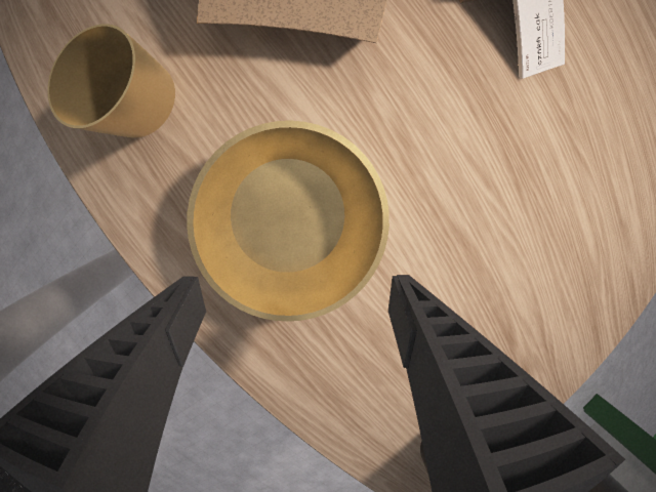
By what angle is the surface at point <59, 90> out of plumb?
about 0°
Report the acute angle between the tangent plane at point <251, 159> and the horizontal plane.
about 59°
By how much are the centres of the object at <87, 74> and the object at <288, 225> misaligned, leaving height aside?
about 0.117 m
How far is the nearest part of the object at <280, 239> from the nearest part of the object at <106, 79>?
about 0.043 m
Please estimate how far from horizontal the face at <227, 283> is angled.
about 79°
